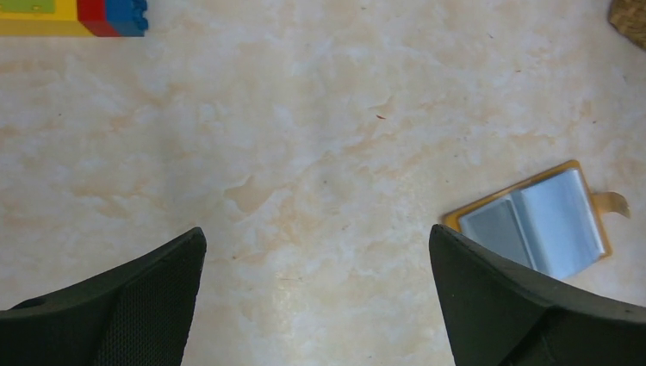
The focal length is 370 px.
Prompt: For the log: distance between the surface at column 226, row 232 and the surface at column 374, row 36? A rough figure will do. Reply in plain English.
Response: About 22 cm.

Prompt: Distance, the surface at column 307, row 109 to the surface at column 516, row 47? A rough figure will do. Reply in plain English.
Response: About 22 cm apart.

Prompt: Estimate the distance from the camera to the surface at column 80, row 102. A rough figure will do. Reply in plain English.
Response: Roughly 31 cm.

